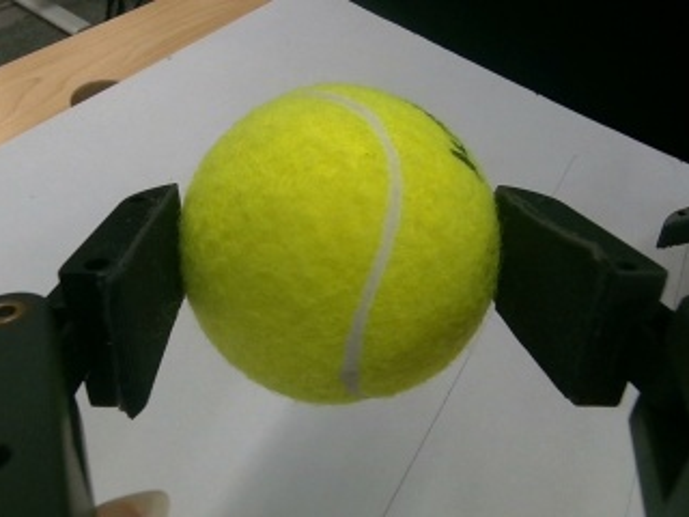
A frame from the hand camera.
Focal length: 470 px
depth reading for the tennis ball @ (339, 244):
66 mm
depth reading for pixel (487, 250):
81 mm
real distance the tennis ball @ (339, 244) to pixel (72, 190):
258 mm
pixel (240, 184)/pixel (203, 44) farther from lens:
Pixel (203, 44)
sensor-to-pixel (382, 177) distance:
68 mm
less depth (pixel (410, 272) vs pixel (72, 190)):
Pixel (410, 272)
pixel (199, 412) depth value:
207 mm
